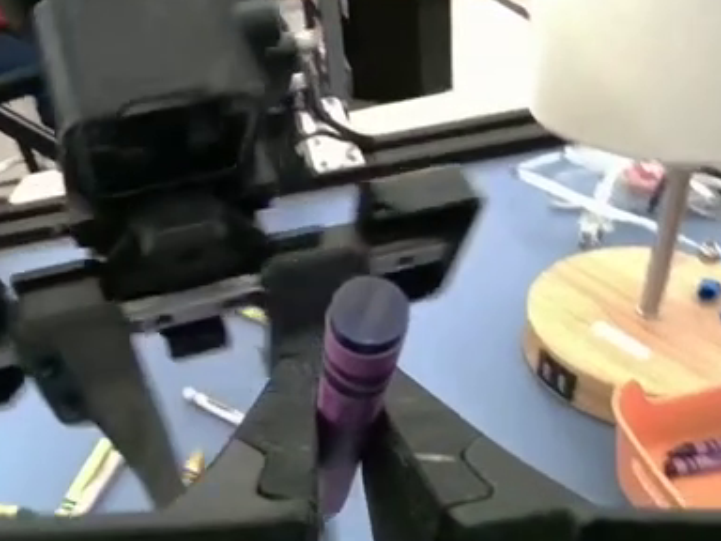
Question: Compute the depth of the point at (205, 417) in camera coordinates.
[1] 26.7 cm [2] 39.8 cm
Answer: 2

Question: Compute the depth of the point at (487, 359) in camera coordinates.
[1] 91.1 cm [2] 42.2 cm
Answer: 2

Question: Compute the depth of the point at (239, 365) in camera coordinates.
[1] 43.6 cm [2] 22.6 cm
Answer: 1

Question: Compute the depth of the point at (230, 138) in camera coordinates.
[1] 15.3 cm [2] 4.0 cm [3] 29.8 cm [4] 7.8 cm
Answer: 1

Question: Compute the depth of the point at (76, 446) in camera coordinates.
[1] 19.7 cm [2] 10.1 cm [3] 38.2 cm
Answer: 3

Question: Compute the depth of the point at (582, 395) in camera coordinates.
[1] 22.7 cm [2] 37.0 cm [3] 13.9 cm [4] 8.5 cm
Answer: 2

